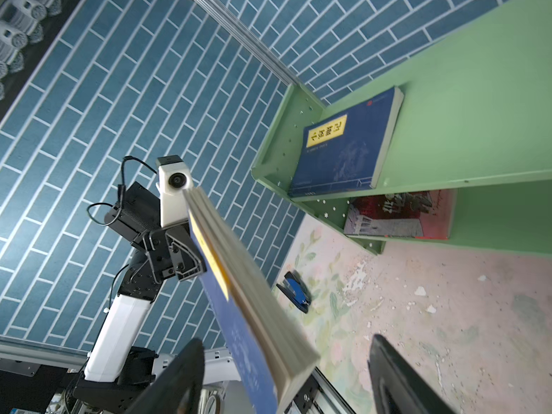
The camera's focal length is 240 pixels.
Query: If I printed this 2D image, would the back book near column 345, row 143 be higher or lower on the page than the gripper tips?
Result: Higher.
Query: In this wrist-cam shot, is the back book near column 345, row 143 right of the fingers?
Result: Yes.
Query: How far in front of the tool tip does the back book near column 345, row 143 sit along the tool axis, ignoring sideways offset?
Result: 28.3 cm forward.
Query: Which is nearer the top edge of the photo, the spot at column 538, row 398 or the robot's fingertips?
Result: The robot's fingertips.
